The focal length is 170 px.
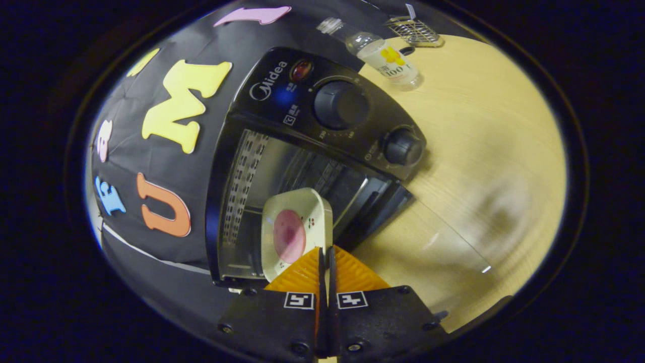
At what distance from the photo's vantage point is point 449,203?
0.128 metres

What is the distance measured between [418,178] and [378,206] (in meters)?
0.064

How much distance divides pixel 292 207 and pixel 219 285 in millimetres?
188

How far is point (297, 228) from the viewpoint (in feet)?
0.603

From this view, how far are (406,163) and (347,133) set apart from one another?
2.27 inches

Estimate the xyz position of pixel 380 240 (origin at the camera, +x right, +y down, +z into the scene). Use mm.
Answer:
(75, 80, 190)

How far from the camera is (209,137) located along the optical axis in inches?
15.47

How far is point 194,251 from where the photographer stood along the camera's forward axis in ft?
1.873

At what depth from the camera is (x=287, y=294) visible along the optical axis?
0.062 m

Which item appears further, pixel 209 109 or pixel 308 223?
pixel 209 109

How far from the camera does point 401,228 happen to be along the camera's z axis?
0.553 ft

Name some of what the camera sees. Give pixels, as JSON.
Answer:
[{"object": "bottle", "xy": [385, 55]}, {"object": "wire rack", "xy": [413, 27]}, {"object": "pale square plate", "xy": [318, 214]}]

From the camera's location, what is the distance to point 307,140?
0.329 feet

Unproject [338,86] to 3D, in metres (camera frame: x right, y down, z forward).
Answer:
(0.010, -0.068, 0.081)

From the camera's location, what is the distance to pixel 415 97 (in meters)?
0.185

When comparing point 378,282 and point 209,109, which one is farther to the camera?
point 209,109

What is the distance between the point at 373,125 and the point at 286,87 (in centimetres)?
7.1

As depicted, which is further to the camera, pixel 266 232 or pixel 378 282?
pixel 266 232
